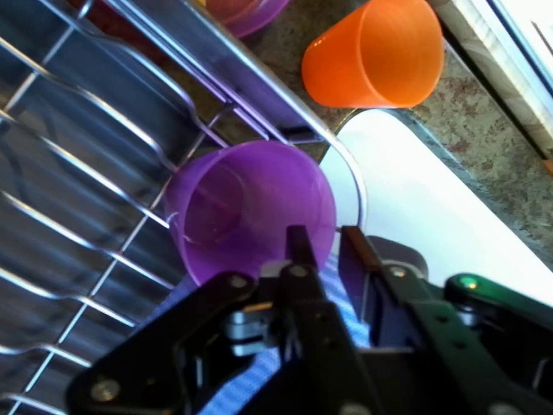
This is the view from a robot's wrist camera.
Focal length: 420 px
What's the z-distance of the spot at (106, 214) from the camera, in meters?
Estimated at 0.250 m.

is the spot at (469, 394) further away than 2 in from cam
Yes.

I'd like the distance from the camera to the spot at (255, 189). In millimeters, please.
The camera is 261 mm from the spot at (255, 189).

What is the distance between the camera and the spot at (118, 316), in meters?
Somewhere near 0.256 m.

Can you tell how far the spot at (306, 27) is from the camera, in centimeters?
The spot at (306, 27) sits about 34.5 cm away.

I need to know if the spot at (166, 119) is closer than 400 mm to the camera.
Yes.

